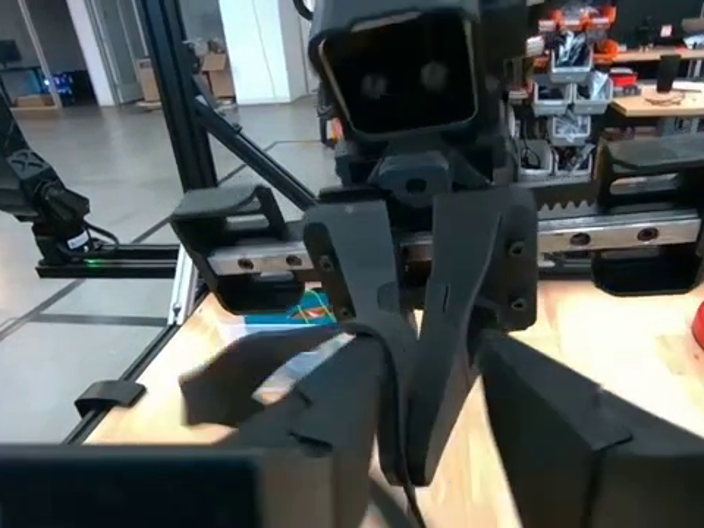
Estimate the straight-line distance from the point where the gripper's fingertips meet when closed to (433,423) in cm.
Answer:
2.0

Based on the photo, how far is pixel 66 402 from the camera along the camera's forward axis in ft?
5.75

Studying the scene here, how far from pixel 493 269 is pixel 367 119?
0.216 feet

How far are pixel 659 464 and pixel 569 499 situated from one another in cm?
2.2

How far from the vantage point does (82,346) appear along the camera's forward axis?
208.1cm

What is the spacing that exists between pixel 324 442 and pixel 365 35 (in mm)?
117

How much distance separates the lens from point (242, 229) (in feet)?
0.62

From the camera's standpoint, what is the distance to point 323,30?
0.450ft

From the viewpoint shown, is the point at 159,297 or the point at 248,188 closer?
the point at 248,188

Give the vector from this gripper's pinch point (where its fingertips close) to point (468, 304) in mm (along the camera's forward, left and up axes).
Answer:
(21, -15, 8)

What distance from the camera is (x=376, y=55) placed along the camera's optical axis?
14.1 centimetres

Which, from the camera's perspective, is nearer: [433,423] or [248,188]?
[433,423]

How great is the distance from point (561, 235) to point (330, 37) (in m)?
0.09

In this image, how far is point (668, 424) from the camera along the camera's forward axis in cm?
6.1

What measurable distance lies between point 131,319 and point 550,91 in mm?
2106

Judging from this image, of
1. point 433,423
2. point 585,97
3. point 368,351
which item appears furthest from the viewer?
point 585,97

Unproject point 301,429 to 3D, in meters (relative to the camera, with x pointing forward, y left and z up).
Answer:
(0.062, 0.006, -0.021)

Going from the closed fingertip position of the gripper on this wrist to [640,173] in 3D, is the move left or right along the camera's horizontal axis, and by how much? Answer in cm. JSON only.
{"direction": "right", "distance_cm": 6.4}

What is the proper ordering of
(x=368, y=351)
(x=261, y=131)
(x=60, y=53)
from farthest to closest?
(x=60, y=53)
(x=261, y=131)
(x=368, y=351)

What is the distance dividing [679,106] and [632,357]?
1.88m

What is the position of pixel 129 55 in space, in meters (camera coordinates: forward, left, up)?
(5.637, 2.557, 2.417)

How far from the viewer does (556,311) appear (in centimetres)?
51.6

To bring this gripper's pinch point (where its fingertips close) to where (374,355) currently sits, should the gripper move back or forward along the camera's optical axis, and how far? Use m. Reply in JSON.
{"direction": "back", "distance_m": 0.018}

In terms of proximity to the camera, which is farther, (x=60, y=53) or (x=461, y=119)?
(x=60, y=53)

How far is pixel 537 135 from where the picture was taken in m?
2.06

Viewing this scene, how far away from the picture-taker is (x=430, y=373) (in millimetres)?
120

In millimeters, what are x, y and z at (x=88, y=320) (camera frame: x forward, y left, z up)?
(2269, 1215, -262)
